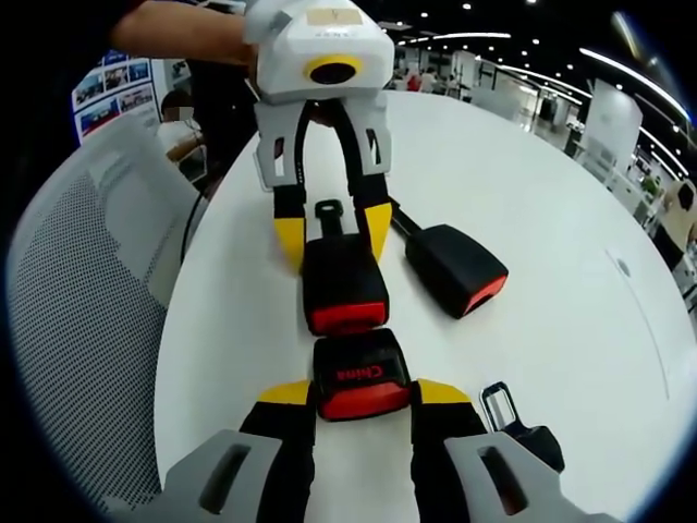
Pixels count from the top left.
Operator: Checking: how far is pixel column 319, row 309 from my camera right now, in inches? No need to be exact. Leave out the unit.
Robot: 5
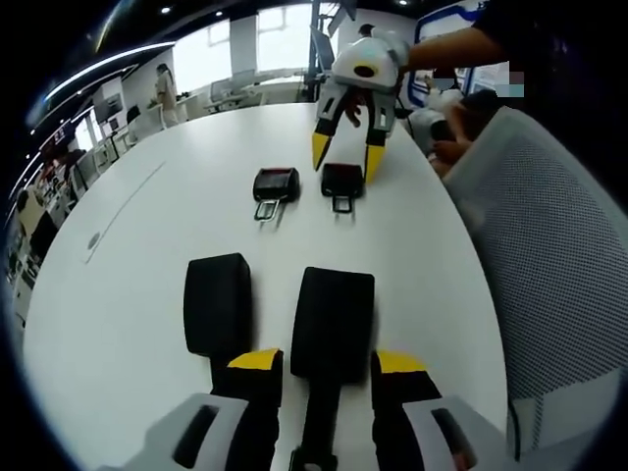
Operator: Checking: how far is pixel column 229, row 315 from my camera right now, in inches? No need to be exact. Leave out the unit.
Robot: 5
